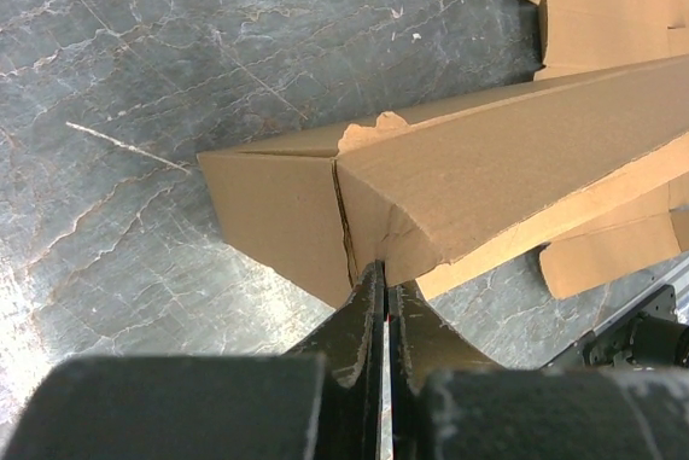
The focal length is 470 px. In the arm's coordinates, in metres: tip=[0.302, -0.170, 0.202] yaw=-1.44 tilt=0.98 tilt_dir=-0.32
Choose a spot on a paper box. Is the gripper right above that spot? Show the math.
Paper box: at (441, 191)
Where the gripper would land: (326, 261)
Error right in the picture ≈ 0.008 m
Error up in the picture ≈ 0.026 m
Picture right, in the arm's axes = (cos(yaw), sin(yaw)) = (cos(-1.44), sin(-1.44)) = (0.130, -0.991)
Picture up, in the arm's axes = (-sin(yaw), cos(yaw)) = (0.991, 0.130)
Move = error right × picture right + error up × picture up = 0.008 × (0.130, -0.991) + 0.026 × (0.991, 0.130) = (0.027, -0.005) m
Target = tip + move = (0.302, -0.170) + (0.027, -0.005) = (0.329, -0.175) m
Distance to move = √(0.027² + (-0.005)²) = 0.027 m
Lined up (within 0.02 m)? 0.027 ≥ 0.02, so no
